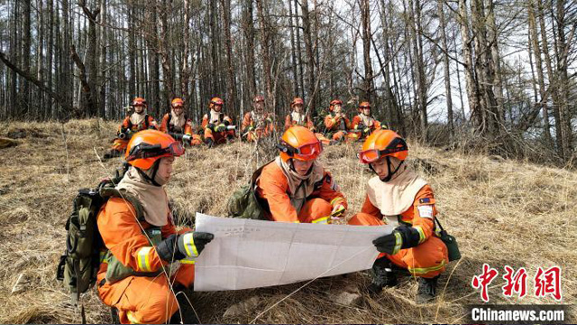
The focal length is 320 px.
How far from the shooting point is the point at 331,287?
235 cm

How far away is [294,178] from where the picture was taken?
2734mm

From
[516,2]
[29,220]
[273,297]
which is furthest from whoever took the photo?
[516,2]

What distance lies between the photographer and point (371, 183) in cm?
279

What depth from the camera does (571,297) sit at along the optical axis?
7.74ft

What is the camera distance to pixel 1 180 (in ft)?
17.7

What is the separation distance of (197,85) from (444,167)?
22.1 m

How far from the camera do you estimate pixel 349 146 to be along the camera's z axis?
709 centimetres

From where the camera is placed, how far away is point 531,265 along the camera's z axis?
2.86 m

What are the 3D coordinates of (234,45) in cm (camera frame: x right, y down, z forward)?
(-133, -289, 783)

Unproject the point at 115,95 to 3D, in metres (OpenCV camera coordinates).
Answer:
(-15.24, -5.93, 27.94)

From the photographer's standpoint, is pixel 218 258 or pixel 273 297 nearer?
pixel 218 258

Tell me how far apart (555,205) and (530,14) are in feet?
16.6

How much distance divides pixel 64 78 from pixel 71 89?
1.10 metres

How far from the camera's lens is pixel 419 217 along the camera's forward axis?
7.70ft

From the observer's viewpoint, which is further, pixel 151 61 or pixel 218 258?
pixel 151 61

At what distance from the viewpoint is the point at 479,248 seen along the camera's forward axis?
10.6 feet

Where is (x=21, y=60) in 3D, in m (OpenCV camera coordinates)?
(-18.52, -7.09, 21.94)

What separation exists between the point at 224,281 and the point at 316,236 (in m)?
0.61

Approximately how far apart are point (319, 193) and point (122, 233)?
1700mm

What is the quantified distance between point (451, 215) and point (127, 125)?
7763 millimetres

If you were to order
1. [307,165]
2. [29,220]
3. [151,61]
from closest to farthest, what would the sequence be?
1. [307,165]
2. [29,220]
3. [151,61]

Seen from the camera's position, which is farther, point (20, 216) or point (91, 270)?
point (20, 216)
